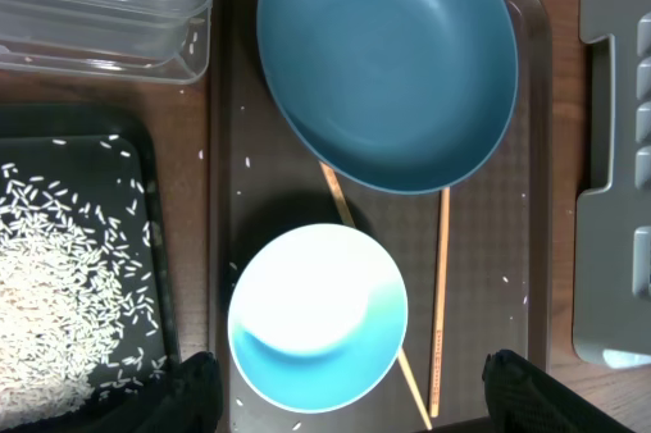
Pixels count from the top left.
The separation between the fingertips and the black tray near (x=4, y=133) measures 10.1 inches.
